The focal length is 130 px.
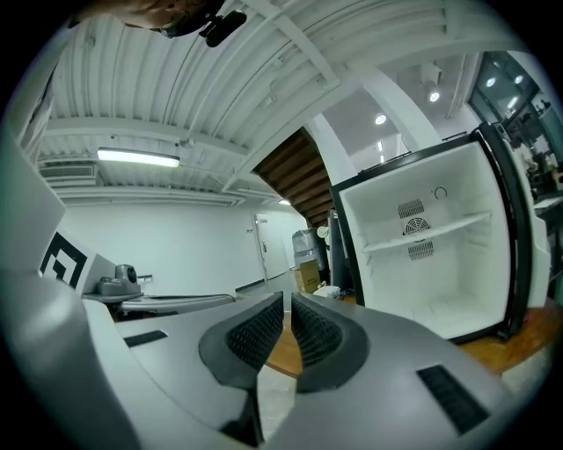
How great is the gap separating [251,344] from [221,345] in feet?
0.105

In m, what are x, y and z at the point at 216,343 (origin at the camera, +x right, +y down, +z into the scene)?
(-0.027, 0.048, 0.042)

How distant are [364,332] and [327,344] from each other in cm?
2.3

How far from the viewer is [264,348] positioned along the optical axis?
0.240ft

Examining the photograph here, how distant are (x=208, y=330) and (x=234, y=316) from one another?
0.017 m

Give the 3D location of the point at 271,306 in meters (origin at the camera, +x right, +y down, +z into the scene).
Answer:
(-0.007, 0.054, 0.084)

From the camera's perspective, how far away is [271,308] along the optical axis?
83mm

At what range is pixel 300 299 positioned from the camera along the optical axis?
0.090m

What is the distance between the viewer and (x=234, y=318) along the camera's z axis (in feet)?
0.201

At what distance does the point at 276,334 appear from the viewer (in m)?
0.088

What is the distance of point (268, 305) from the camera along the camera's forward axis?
0.267ft

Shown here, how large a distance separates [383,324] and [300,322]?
0.057 m

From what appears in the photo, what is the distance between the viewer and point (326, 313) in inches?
2.66

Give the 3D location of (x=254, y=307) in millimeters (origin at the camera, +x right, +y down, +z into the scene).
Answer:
(-17, 50, 76)

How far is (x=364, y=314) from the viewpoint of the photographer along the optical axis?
60 millimetres

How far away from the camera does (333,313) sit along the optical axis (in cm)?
6.6
